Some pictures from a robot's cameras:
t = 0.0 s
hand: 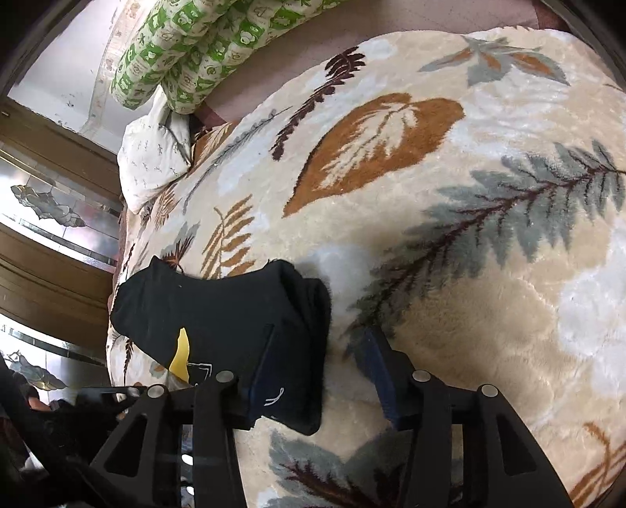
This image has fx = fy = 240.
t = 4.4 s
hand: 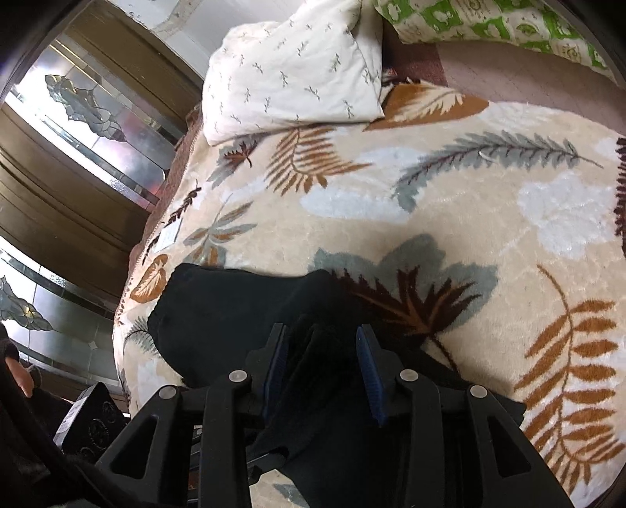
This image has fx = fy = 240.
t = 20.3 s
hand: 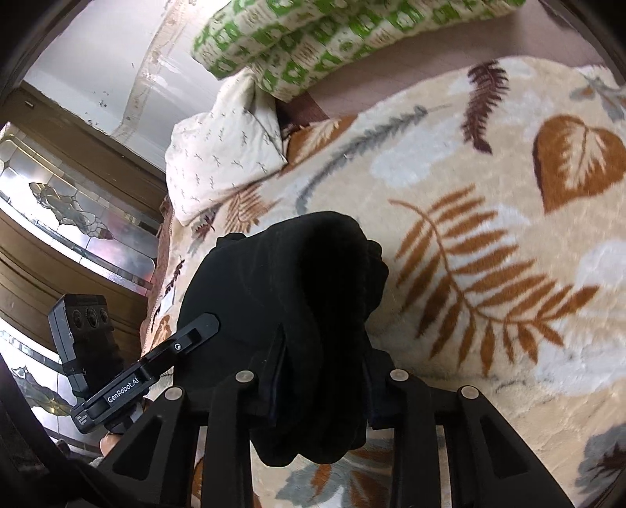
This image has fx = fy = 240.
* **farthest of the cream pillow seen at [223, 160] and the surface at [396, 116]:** the cream pillow seen at [223, 160]
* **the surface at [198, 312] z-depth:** 16.9 centimetres
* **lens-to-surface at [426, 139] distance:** 22.2 centimetres
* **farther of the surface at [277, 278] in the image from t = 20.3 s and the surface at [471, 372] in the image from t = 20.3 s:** the surface at [471, 372] in the image from t = 20.3 s
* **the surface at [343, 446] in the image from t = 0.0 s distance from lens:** 10.8 centimetres
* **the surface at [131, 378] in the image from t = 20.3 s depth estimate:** 10.4 centimetres
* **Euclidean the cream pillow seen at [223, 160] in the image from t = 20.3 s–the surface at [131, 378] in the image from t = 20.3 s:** 40.7 centimetres
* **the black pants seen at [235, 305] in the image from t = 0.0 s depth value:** 17.7 centimetres
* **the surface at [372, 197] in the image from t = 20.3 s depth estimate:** 23.7 centimetres
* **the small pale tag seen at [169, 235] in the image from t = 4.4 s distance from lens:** 41.2 centimetres
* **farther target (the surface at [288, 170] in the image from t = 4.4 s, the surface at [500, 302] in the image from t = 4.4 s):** the surface at [288, 170] in the image from t = 4.4 s
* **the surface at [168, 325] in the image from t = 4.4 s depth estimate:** 22.7 centimetres
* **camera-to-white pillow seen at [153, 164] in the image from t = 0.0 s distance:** 42.2 centimetres
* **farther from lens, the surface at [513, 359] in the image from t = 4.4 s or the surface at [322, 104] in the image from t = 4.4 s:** the surface at [322, 104] in the image from t = 4.4 s
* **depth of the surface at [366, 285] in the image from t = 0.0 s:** 13.6 centimetres
